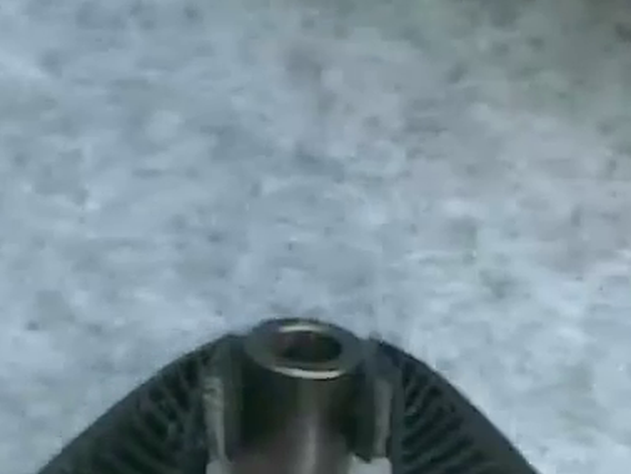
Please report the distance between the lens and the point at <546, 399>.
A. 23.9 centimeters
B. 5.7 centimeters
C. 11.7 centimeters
C. 11.7 centimeters
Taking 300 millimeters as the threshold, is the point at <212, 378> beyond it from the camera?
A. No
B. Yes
A. No
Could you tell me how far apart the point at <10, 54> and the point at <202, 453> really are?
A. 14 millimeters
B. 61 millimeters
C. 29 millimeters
B. 61 millimeters
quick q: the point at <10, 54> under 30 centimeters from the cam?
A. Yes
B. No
A. Yes
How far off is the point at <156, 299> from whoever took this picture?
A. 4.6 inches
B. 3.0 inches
A. 4.6 inches
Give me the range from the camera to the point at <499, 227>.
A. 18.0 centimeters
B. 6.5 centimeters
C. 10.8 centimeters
C. 10.8 centimeters
